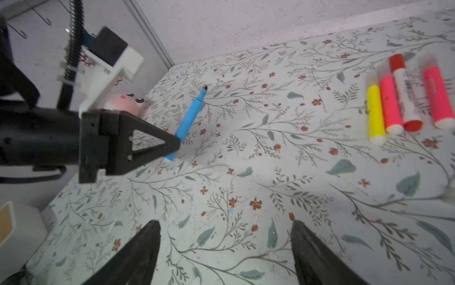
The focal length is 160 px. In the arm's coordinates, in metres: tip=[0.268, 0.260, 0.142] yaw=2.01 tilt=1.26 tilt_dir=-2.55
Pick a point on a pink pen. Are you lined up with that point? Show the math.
Pink pen: at (392, 117)
Spot straight below the gripper: (272, 262)
Error right in the image: about 0.189 m
Error up in the image: about 0.131 m
Image right, in the arm's axes = (cos(yaw), sin(yaw)) = (cos(2.01), sin(2.01)) = (-0.425, 0.905)
Image up, in the arm's axes = (-sin(yaw), cos(yaw)) = (-0.905, -0.425)
Move = error right * image right + error up * image up = 0.189 * (-0.425, 0.905) + 0.131 * (-0.905, -0.425) = (-0.199, 0.115) m
New position = tip + move = (0.268, 0.260) + (-0.199, 0.115) = (0.069, 0.375) m
Length of the move = sqrt((-0.199)^2 + 0.115^2) = 0.230 m
Lined up (within 0.02 m)? 0.230 >= 0.02, so no
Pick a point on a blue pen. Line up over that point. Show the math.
Blue pen: at (193, 111)
Spot straight below the gripper: (272, 262)
Error right in the image: about -0.057 m
Error up in the image: about 0.159 m
Image right, in the arm's axes = (cos(yaw), sin(yaw)) = (cos(2.01), sin(2.01)) = (-0.425, 0.905)
Image up, in the arm's axes = (-sin(yaw), cos(yaw)) = (-0.905, -0.425)
Move = error right * image right + error up * image up = -0.057 * (-0.425, 0.905) + 0.159 * (-0.905, -0.425) = (-0.120, -0.119) m
New position = tip + move = (0.268, 0.260) + (-0.120, -0.119) = (0.148, 0.141) m
Length of the move = sqrt((-0.120)^2 + (-0.119)^2) = 0.169 m
Lined up before the move (within 0.02 m)? 0.169 >= 0.02, so no
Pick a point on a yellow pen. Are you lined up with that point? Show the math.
Yellow pen: at (373, 93)
Spot straight below the gripper: (272, 262)
Error right in the image: about 0.194 m
Error up in the image: about 0.181 m
Image right, in the arm's axes = (cos(yaw), sin(yaw)) = (cos(2.01), sin(2.01)) = (-0.425, 0.905)
Image up, in the arm's axes = (-sin(yaw), cos(yaw)) = (-0.905, -0.425)
Move = error right * image right + error up * image up = 0.194 * (-0.425, 0.905) + 0.181 * (-0.905, -0.425) = (-0.246, 0.099) m
New position = tip + move = (0.268, 0.260) + (-0.246, 0.099) = (0.022, 0.359) m
Length of the move = sqrt((-0.246)^2 + 0.099^2) = 0.265 m
Lined up (within 0.02 m)? 0.265 >= 0.02, so no
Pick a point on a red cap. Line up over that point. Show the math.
Red cap: at (397, 59)
Spot straight below the gripper: (272, 262)
Error right in the image: about 0.253 m
Error up in the image: about 0.229 m
Image right, in the arm's axes = (cos(yaw), sin(yaw)) = (cos(2.01), sin(2.01)) = (-0.425, 0.905)
Image up, in the arm's axes = (-sin(yaw), cos(yaw)) = (-0.905, -0.425)
Move = error right * image right + error up * image up = 0.253 * (-0.425, 0.905) + 0.229 * (-0.905, -0.425) = (-0.315, 0.132) m
New position = tip + move = (0.268, 0.260) + (-0.315, 0.132) = (-0.047, 0.392) m
Length of the move = sqrt((-0.315)^2 + 0.132^2) = 0.342 m
Lined up before the move (within 0.02 m)? 0.342 >= 0.02, so no
